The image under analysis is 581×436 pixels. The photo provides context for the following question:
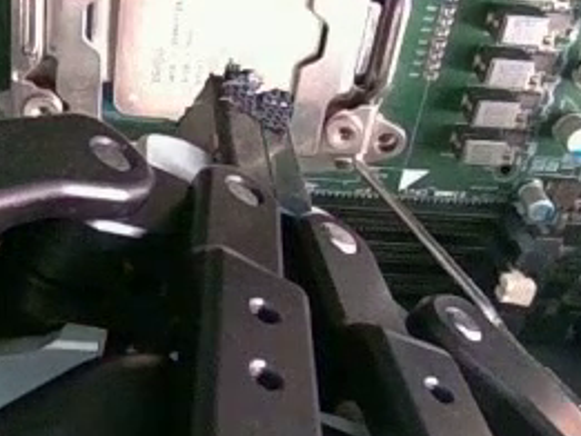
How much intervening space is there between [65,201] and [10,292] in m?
0.014

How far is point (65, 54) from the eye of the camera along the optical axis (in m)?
0.183

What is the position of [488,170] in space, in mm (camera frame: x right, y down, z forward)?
(48, -12, 225)

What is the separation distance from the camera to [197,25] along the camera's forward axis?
0.183m

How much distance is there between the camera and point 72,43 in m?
0.182

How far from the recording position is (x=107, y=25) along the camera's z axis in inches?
7.15

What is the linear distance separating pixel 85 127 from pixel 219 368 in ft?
0.150

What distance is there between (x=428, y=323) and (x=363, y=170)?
3.74 inches

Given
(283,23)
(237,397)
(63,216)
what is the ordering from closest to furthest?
(237,397)
(63,216)
(283,23)

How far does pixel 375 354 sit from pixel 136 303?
32mm

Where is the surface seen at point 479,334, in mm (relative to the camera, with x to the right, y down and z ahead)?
(25, 15, 122)

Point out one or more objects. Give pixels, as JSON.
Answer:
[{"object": "thin lever wire", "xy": [424, 239]}]

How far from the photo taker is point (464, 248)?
236 mm

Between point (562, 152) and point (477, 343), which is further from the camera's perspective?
point (562, 152)

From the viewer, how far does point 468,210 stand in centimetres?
23.2

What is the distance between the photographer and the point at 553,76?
0.213m

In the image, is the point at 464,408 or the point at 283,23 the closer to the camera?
the point at 464,408

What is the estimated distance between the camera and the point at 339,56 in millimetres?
192
